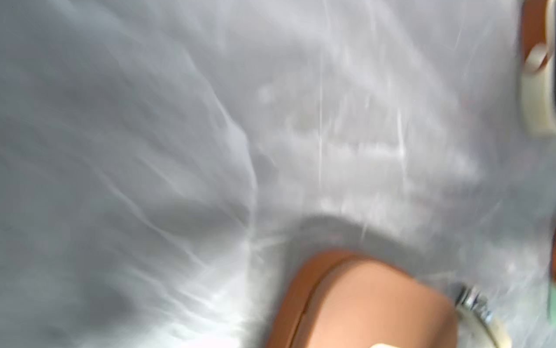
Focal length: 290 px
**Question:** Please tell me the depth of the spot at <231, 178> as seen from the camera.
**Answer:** 13.2 cm

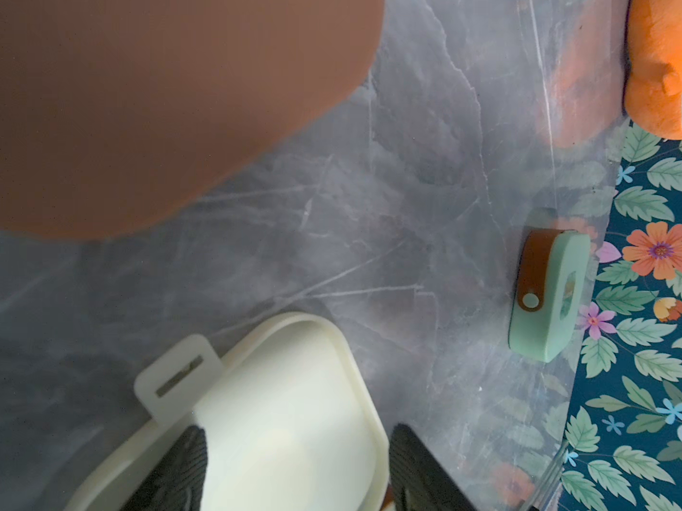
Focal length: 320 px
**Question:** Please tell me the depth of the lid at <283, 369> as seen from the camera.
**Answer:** 11.5 cm

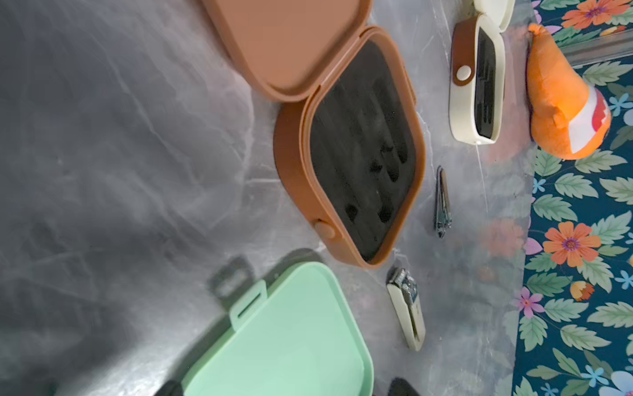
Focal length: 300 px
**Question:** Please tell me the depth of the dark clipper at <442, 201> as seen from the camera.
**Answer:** 29.6 cm

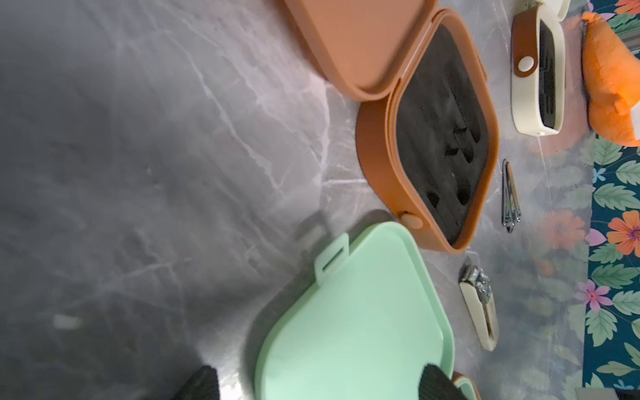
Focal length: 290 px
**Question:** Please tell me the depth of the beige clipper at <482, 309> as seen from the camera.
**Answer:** 21.6 cm

